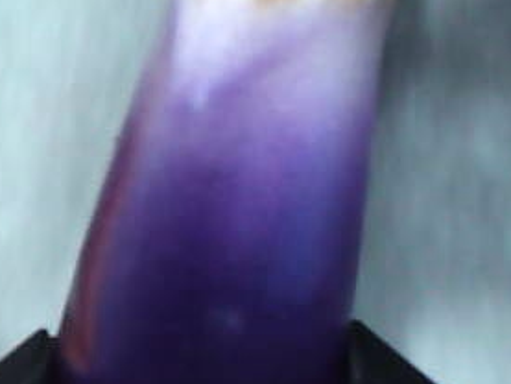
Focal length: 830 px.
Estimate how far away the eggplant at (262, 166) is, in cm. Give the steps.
Real size ~ 3.2 cm
Endpoints: (114, 151), (366, 178)
Size in the image = sqrt((366 - 114)**2 + (178 - 151)**2) = 253 px
Distance = focal length * real size / size in the image = 830 * 3.2 / 253 = 10.5 cm
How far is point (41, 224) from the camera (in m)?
0.150
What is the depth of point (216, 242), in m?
0.096
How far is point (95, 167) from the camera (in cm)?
14.5
